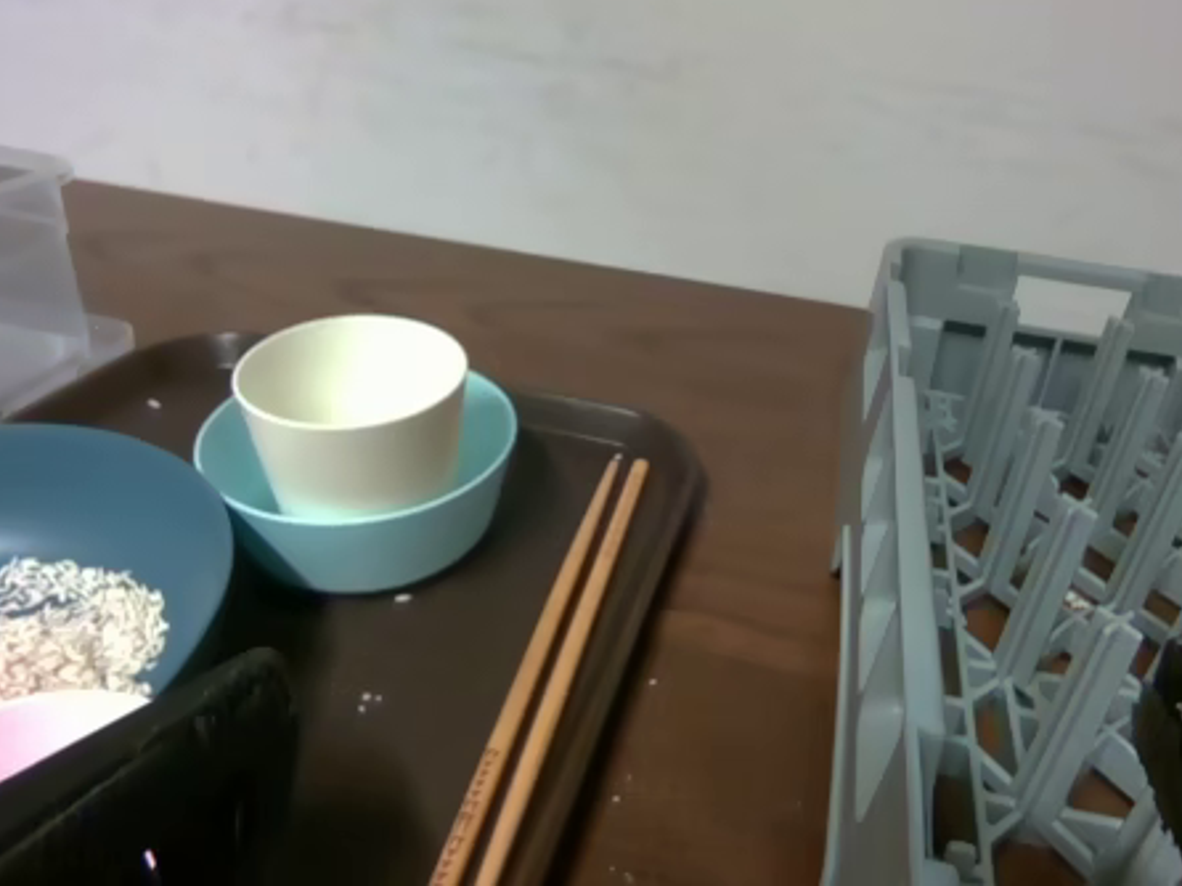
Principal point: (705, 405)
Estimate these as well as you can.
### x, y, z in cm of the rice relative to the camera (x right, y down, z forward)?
(-22.5, 7.6, 28.7)

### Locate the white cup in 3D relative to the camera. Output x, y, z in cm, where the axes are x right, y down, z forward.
(-13.7, -0.8, 33.3)

